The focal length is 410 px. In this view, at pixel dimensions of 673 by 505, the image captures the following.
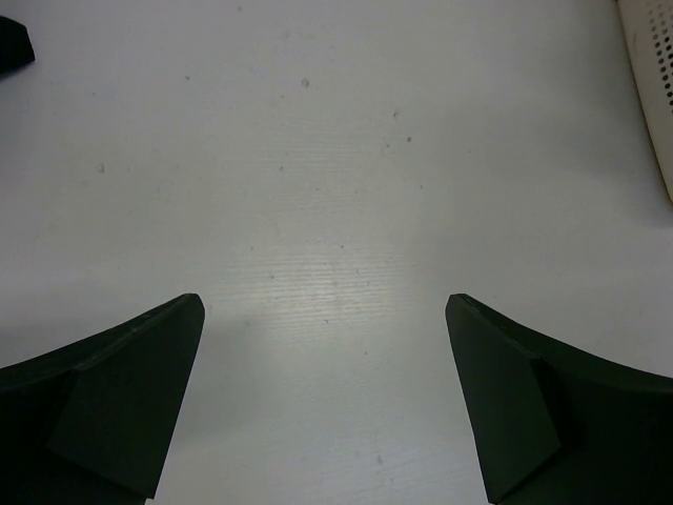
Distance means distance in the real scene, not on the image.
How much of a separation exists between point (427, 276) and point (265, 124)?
7.58 inches

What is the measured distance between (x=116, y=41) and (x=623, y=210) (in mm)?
541

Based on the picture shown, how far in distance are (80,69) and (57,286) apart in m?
0.158

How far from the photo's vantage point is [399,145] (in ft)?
1.252

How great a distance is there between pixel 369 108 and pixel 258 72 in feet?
0.339

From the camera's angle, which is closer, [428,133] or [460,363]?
[460,363]

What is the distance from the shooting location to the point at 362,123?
0.371m

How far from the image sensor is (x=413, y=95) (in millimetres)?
395

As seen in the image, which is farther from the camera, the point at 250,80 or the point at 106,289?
the point at 250,80

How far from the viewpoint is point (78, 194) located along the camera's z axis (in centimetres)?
28.5

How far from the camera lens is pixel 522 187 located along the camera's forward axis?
0.426 metres

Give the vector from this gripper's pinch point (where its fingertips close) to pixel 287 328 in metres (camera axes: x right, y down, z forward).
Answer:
(-0.035, 0.039, 0.174)

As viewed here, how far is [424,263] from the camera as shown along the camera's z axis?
1.227 feet

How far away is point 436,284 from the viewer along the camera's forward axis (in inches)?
14.78

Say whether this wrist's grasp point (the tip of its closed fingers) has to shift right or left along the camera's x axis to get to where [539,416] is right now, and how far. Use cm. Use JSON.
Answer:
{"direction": "right", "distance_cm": 4.6}

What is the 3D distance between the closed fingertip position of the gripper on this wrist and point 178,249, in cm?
19.3

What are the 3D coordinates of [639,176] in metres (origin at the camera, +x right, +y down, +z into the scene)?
(0.367, -0.100, 0.495)

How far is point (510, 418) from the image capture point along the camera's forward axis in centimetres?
9.6

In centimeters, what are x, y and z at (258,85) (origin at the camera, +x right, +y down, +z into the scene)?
(-6.8, -14.4, 34.2)

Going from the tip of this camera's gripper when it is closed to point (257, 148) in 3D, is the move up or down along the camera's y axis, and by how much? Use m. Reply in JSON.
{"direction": "up", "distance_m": 0.105}

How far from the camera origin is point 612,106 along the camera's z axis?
496mm

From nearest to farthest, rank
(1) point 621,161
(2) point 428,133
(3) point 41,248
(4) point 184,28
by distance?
1. (3) point 41,248
2. (4) point 184,28
3. (2) point 428,133
4. (1) point 621,161

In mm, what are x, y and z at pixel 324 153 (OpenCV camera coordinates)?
(-13, -91, 354)

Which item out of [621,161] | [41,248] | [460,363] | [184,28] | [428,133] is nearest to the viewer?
[460,363]

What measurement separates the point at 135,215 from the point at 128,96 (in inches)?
3.59

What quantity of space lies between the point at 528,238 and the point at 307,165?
24.0 cm

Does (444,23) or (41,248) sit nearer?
(41,248)
